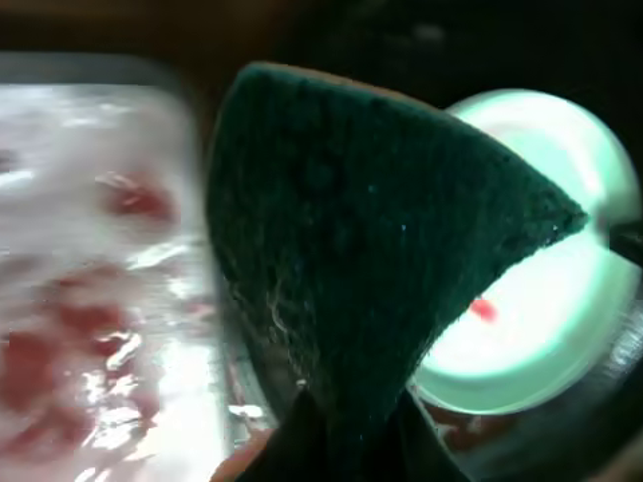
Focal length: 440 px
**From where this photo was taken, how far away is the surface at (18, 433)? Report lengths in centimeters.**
20.0 cm

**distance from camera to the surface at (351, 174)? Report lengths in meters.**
0.070 m

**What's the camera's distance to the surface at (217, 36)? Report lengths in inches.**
7.7 in

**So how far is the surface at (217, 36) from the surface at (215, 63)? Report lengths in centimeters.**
1.2 cm

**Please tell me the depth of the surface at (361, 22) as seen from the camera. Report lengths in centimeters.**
20.9 cm

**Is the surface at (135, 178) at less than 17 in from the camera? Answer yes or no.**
yes

